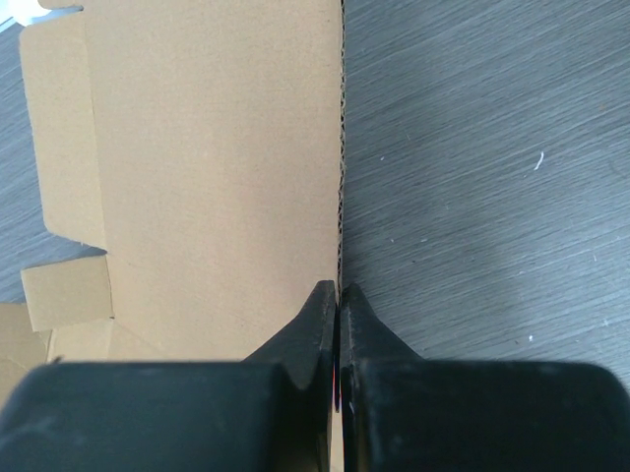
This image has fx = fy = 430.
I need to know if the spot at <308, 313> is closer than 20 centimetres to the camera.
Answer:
Yes
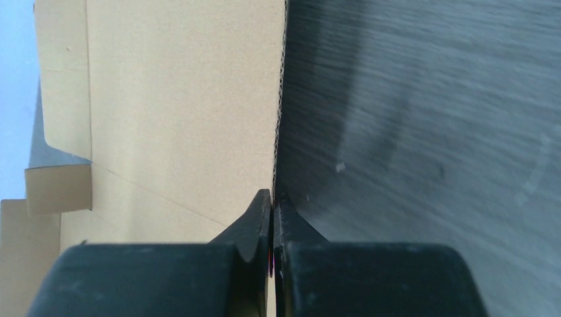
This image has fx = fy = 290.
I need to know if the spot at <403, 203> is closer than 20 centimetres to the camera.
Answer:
Yes
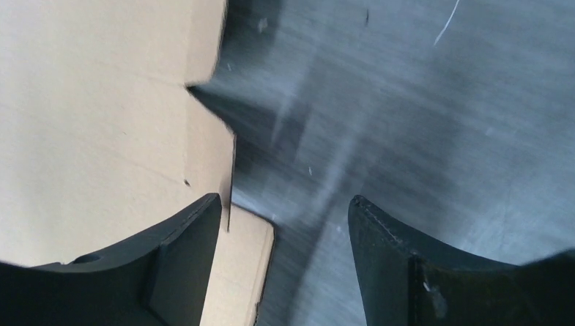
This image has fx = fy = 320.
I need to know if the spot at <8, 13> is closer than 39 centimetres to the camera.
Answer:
Yes
